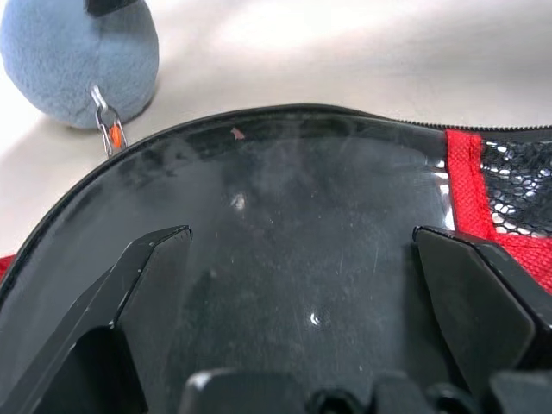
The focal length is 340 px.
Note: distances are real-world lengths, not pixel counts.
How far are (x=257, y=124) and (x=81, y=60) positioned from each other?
0.091 meters

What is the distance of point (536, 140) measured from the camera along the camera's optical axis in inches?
4.54

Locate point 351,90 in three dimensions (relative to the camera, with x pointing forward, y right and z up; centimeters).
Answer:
(17.1, 3.8, 5.9)

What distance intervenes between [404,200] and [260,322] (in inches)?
2.42

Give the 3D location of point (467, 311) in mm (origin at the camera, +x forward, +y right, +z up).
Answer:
(76, 43, -23)

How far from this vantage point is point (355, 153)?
0.127 metres

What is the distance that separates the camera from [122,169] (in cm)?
13.3

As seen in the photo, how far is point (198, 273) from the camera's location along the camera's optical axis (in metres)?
0.110

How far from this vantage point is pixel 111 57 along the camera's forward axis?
0.162 m

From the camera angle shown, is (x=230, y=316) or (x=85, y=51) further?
(x=85, y=51)

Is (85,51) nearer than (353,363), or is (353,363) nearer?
(353,363)

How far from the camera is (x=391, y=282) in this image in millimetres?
101

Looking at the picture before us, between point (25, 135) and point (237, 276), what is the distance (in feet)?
0.553

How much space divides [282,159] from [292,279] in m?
0.050

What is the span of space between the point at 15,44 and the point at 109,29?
0.041m

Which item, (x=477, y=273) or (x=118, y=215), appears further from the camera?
(x=118, y=215)

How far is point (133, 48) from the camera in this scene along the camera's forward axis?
16.8 cm

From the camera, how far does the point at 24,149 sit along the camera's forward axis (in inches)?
7.27

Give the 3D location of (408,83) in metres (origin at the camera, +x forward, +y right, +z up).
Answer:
(0.165, 0.065, 0.061)

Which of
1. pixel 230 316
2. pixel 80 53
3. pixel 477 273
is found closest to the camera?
pixel 477 273

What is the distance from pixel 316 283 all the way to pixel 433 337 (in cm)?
3.5

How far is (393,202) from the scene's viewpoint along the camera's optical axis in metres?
0.115

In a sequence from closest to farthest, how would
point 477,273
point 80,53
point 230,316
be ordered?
point 477,273 → point 230,316 → point 80,53
